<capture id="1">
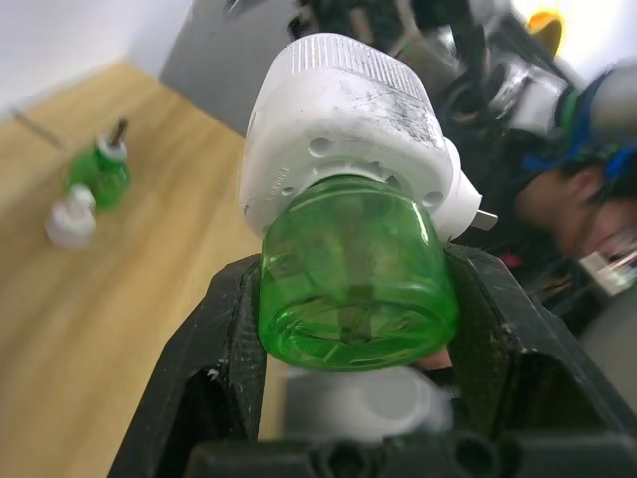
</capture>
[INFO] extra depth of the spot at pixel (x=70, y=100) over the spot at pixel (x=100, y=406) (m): 0.168
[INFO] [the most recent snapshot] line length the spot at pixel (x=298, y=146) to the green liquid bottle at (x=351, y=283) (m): 0.035
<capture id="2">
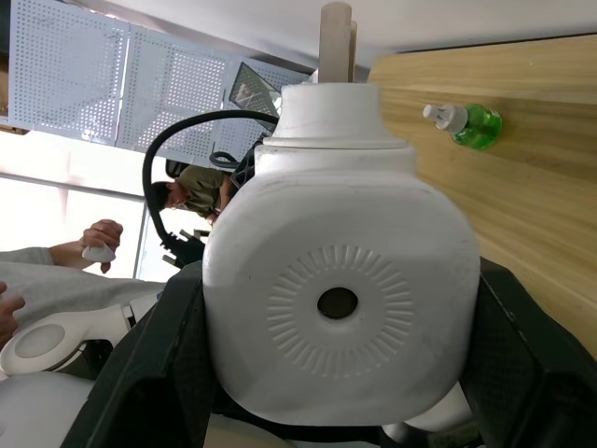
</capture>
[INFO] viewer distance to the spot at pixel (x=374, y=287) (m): 0.072
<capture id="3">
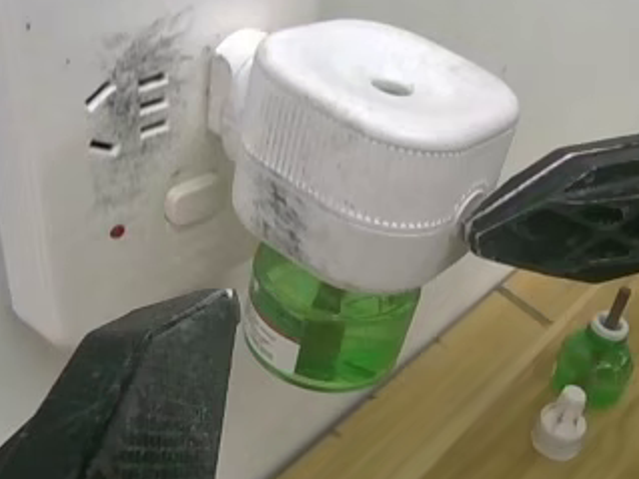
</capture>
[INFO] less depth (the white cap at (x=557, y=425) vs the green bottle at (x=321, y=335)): green bottle
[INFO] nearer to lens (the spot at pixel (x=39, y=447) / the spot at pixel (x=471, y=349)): spot at pixel (x=39, y=447)
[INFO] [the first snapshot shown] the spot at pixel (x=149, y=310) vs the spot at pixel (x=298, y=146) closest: spot at pixel (x=298, y=146)
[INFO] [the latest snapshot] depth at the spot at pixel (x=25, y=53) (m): 0.159
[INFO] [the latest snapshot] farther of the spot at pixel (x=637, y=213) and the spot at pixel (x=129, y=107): spot at pixel (x=129, y=107)
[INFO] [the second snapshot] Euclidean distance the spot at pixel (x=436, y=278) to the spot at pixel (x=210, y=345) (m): 0.048
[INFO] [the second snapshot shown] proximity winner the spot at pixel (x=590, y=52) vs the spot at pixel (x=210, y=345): spot at pixel (x=210, y=345)
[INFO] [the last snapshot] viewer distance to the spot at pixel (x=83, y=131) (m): 0.175
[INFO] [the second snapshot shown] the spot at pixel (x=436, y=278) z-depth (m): 0.070
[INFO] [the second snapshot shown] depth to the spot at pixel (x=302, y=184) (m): 0.069
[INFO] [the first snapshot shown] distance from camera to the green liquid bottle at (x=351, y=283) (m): 0.071
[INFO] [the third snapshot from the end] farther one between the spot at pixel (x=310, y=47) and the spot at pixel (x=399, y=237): spot at pixel (x=310, y=47)
